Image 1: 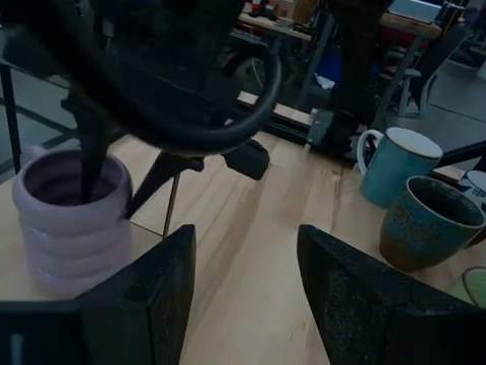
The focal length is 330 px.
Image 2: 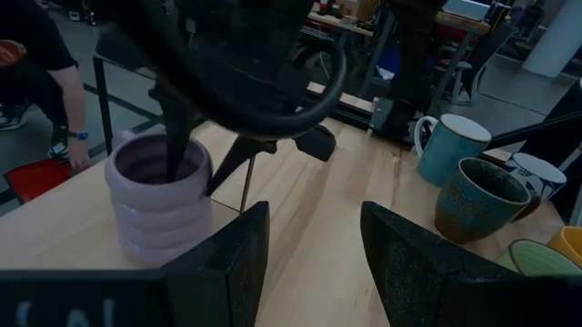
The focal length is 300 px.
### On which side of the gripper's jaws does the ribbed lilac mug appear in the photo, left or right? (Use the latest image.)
Left.

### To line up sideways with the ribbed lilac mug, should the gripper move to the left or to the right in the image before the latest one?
Left.

